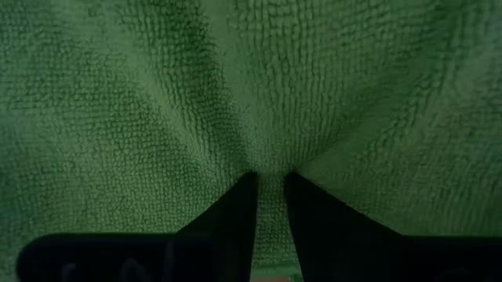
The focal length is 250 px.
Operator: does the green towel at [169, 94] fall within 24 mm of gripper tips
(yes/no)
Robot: no
